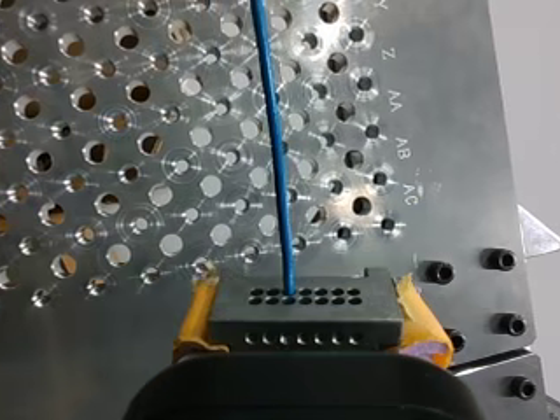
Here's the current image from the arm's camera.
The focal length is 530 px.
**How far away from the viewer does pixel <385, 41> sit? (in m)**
0.221 metres

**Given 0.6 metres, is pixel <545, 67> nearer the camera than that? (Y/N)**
Y

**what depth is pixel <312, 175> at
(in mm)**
218 millimetres

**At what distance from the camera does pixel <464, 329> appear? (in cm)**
23.2 centimetres

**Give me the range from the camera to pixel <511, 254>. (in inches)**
9.0 inches

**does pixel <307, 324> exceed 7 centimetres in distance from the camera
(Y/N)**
Y

